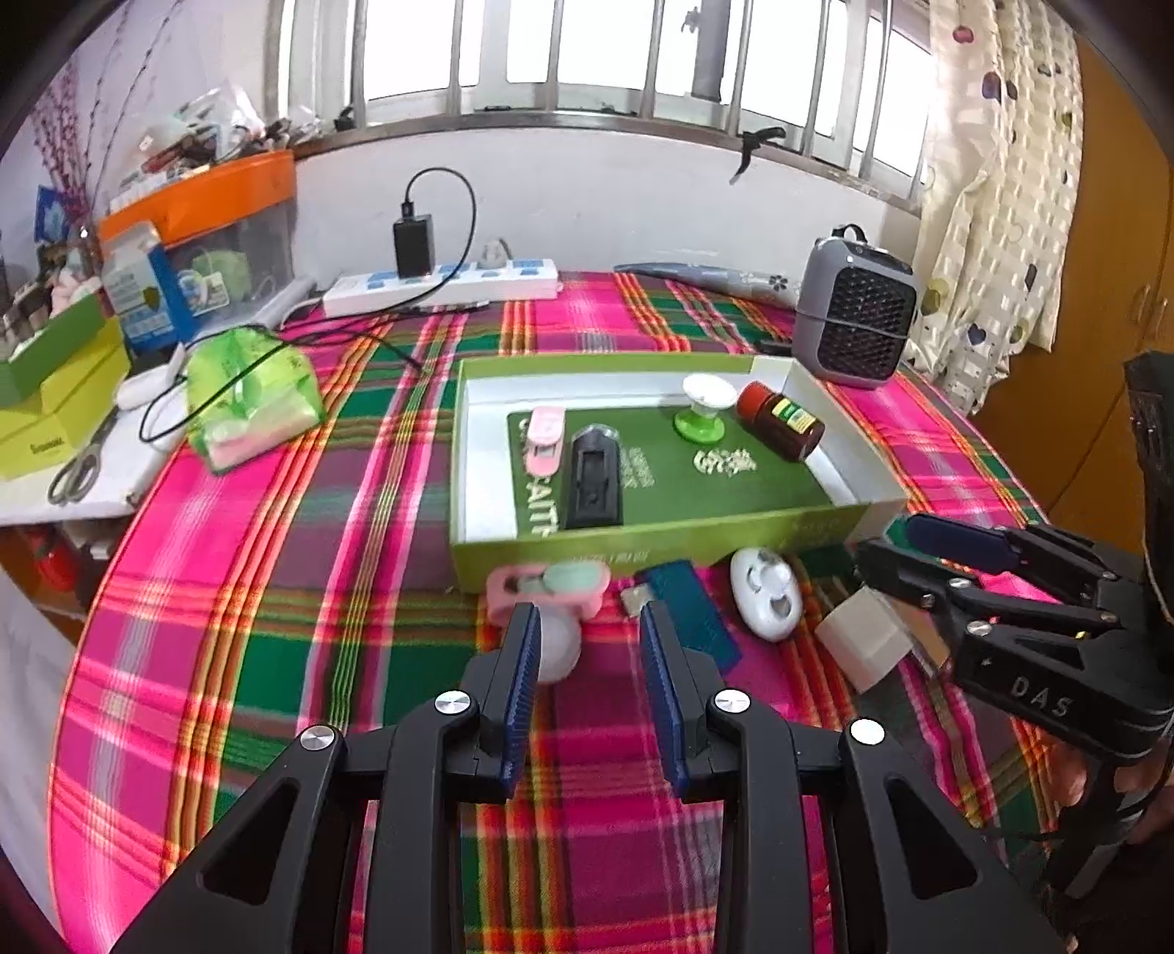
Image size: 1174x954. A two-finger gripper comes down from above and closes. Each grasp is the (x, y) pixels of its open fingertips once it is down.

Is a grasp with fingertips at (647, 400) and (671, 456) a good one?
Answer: No

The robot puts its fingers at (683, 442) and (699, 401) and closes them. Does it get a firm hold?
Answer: Yes

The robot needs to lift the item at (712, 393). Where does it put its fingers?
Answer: [[660, 412], [742, 437]]

